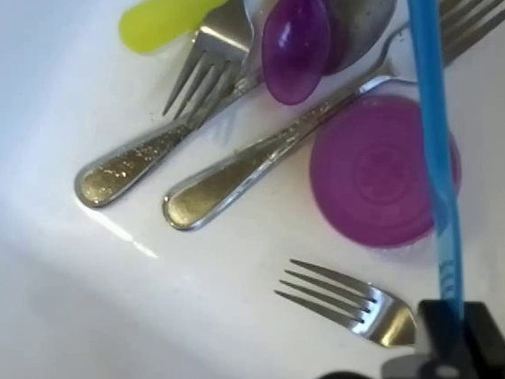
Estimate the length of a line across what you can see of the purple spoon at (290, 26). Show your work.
Physical span ≈ 3.3 cm
Opposite edges: (262, 28), (330, 25)
Span in the image = √((330 − 262)² + (28 − 25)²) = 68 px
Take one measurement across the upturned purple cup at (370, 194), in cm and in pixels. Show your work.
Physical span ≈ 5.9 cm
Opposite edges: (360, 97), (377, 248)
Span in the image = √((377 − 360)² + (248 − 97)²) = 152 px
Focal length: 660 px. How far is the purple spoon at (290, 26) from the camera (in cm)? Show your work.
Depth = focal length × physical span ÷ span in the image = 660 × 3.3 ÷ 68 = 32.0 cm
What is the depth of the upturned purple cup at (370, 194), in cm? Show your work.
Depth = focal length × physical span ÷ span in the image = 660 × 5.9 ÷ 152 = 25.6 cm
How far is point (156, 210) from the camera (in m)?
0.348
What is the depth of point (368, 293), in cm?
34.3
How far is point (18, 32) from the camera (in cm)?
31.3
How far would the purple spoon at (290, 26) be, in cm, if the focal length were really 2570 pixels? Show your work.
Depth = focal length × physical span ÷ span in the image = 2570 × 3.3 ÷ 68 = 124.7 cm
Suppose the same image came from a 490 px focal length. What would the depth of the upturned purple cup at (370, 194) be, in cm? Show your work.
Depth = focal length × physical span ÷ span in the image = 490 × 5.9 ÷ 152 = 19.0 cm
